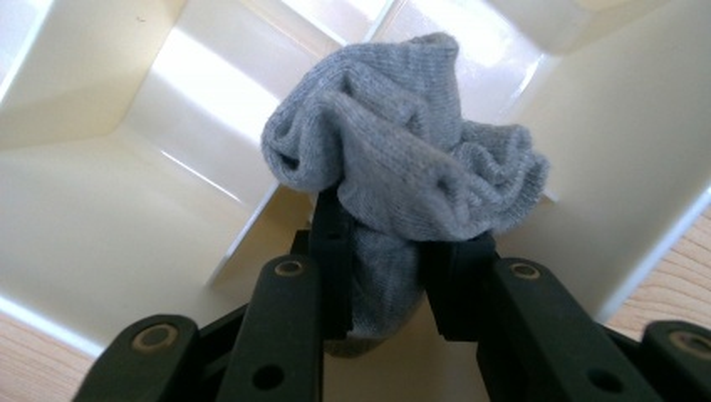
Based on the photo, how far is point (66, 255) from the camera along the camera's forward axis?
7.0 cm

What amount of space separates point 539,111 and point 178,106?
0.392 feet

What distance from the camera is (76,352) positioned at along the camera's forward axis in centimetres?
14.5

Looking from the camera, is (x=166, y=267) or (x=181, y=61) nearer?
(x=166, y=267)

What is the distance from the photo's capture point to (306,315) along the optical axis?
5.8 centimetres

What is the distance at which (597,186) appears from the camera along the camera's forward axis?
7.8 centimetres

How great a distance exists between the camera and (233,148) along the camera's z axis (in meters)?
0.127

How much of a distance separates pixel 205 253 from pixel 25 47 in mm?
59

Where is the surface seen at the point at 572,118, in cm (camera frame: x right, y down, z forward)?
(6.0, -2.3, 10.0)

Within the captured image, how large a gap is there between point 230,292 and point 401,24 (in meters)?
0.098

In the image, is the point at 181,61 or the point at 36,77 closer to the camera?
the point at 36,77

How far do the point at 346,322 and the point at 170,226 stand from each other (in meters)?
0.058

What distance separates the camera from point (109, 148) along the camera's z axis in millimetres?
116

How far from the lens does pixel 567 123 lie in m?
0.101

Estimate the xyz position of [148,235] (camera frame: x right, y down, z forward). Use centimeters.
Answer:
(-5.2, 0.9, 9.2)

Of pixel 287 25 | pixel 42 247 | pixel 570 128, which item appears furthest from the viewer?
pixel 287 25

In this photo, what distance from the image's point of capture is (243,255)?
10.4cm
